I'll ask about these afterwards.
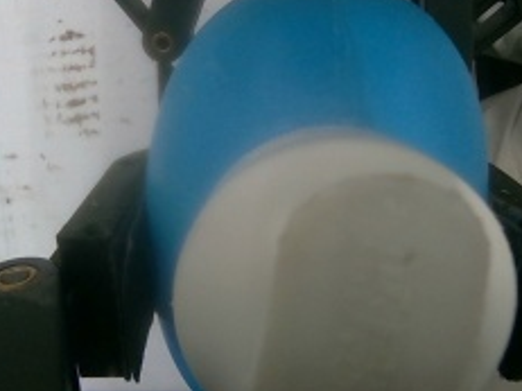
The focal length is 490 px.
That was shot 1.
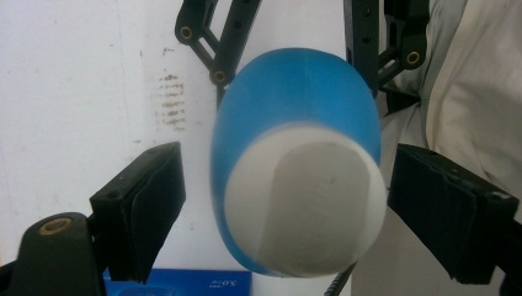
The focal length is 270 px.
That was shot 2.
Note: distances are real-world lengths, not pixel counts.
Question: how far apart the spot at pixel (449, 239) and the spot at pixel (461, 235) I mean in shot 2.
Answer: 6 millimetres

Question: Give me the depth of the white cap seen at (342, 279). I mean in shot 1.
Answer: 63 millimetres

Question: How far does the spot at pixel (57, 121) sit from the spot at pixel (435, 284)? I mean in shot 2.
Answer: 1319 millimetres

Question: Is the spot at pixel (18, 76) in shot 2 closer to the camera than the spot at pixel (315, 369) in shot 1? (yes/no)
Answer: no

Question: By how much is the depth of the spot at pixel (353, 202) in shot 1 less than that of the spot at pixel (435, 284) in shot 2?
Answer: 989 millimetres

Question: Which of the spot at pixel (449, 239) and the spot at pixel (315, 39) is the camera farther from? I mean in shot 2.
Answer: the spot at pixel (315, 39)

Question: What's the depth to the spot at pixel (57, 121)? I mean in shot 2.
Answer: 351 millimetres

